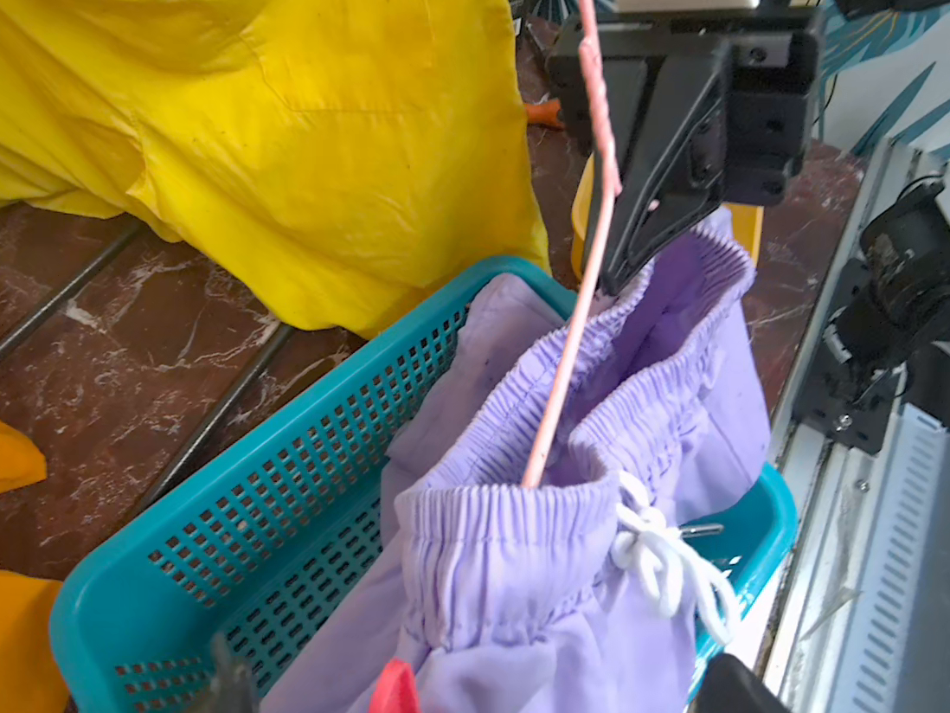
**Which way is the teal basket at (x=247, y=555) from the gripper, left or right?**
Left

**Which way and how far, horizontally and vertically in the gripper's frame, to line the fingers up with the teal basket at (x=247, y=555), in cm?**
Left by 15.2 cm, down by 19.8 cm

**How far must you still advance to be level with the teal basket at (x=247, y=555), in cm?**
22.2 cm

